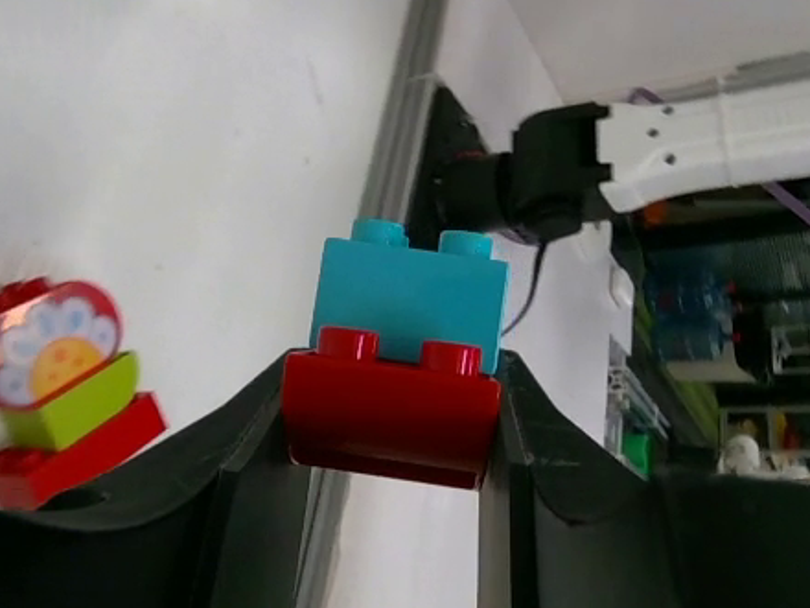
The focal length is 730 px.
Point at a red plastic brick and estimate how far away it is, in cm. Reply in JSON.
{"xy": [358, 411], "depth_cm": 10.8}
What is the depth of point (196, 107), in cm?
38.8
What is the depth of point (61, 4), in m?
0.325
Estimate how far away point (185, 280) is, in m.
0.370
